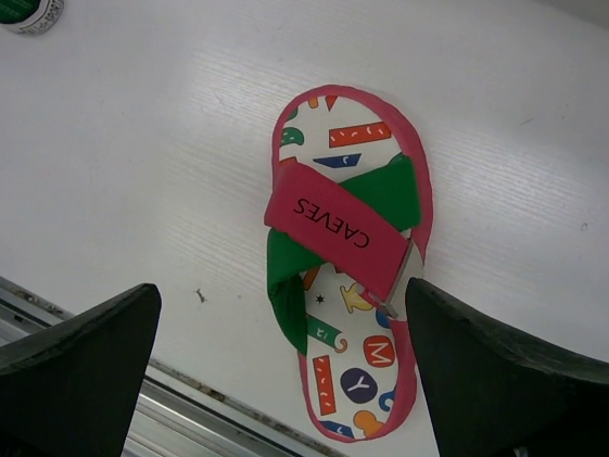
Prompt: Look at the green sneaker: is the red flip-flop to its left or its right in the photo?
1) left 2) right
Response: 2

Prompt: Would the fingertips overshoot the green sneaker if the gripper advanced 41 cm?
1) No 2) Yes
Response: 2

Prompt: In the image, does the green sneaker appear up or down from the red flip-flop?
1) down 2) up
Response: 2

Prompt: Does the gripper overshoot the red flip-flop with its fingertips when it advances 18 cm in its pointing direction?
1) No 2) Yes
Response: 2

